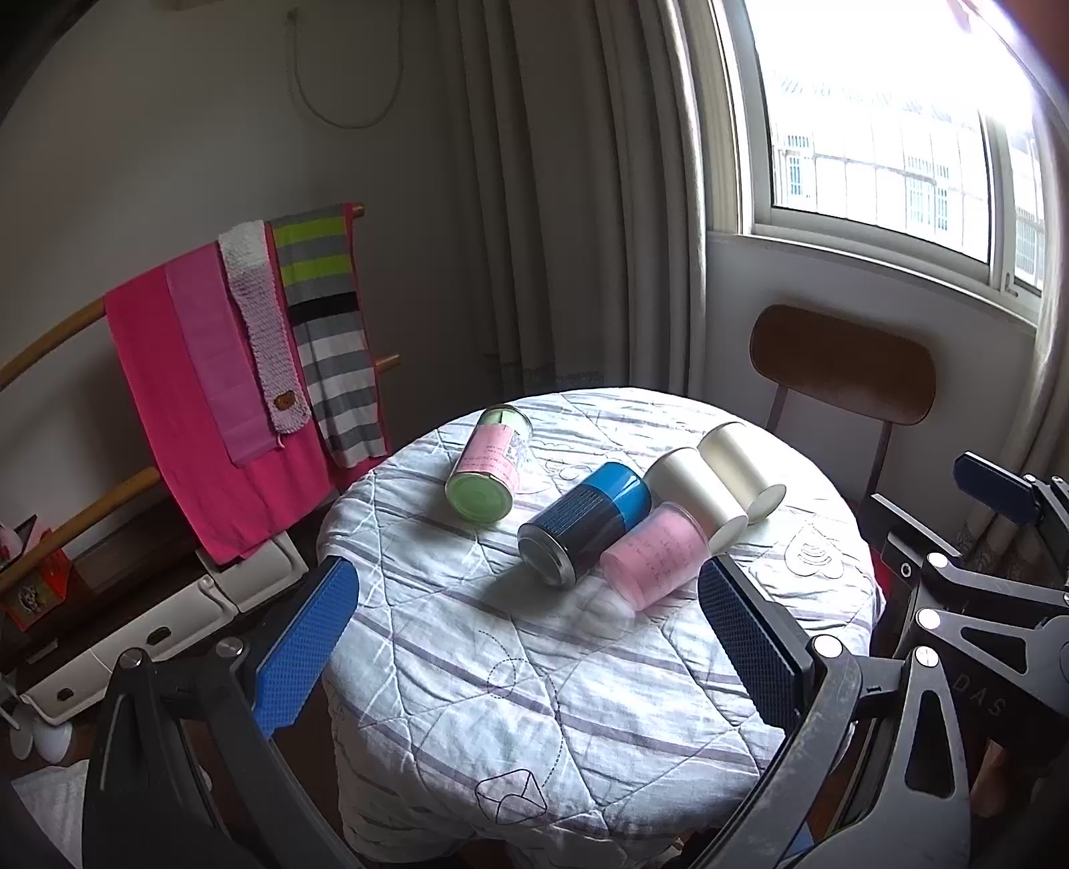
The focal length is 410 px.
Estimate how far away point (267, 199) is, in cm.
92.1
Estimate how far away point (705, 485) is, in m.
0.315
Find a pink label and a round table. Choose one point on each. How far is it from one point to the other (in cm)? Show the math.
Pink label: at (487, 464), depth ≈ 37.6 cm
Round table: at (534, 722), depth ≈ 21.9 cm
Gap across the image ≈ 16.3 cm
Depth gap = 37.6 − 21.9 = 15.7 cm
Straight-line distance = √(gap across the image² + depth gap²) = √(16.3² + 15.7²) = 22.6 cm
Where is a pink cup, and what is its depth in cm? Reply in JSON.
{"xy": [655, 555], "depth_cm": 27.2}
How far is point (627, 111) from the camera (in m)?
0.680
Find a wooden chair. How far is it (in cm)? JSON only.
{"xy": [842, 364], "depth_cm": 64.3}
